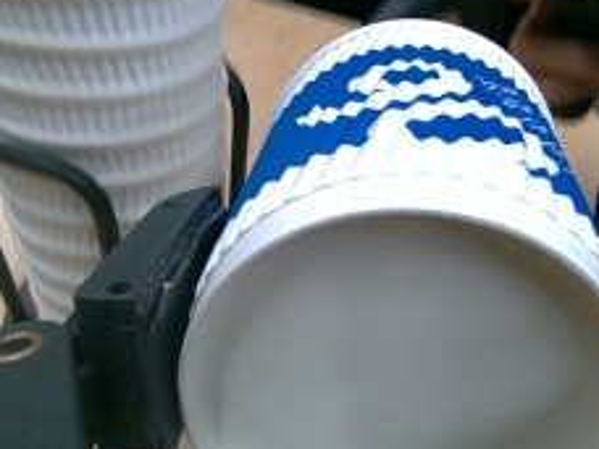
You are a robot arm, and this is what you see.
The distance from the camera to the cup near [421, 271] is 68 millimetres.
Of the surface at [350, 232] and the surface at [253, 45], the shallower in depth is the surface at [350, 232].
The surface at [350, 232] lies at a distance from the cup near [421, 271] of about 10 millimetres.
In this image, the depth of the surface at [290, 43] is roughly 514 millimetres.
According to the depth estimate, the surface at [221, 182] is 211 millimetres from the camera.
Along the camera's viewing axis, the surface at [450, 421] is 76 millimetres out.
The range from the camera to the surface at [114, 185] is 172 millimetres.
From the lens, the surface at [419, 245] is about 66 millimetres away.
